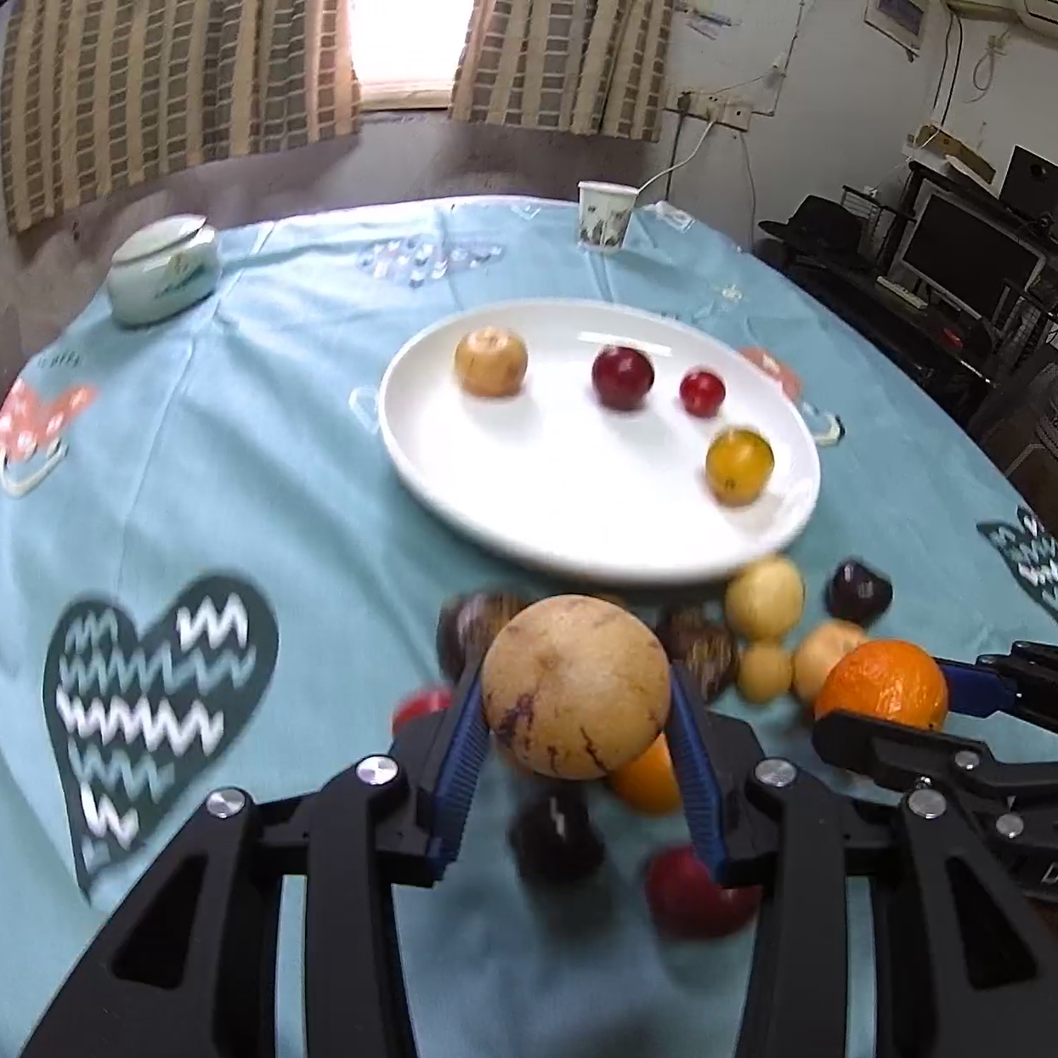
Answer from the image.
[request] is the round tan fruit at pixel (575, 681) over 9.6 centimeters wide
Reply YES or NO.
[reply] NO
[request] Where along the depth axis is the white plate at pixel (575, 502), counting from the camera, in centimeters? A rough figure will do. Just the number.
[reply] 27
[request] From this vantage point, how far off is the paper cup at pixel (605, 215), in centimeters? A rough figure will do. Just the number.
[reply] 52
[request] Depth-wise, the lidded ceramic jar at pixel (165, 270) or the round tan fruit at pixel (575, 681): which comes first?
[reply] round tan fruit
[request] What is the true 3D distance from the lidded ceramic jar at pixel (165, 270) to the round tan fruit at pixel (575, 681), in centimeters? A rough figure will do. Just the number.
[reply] 53
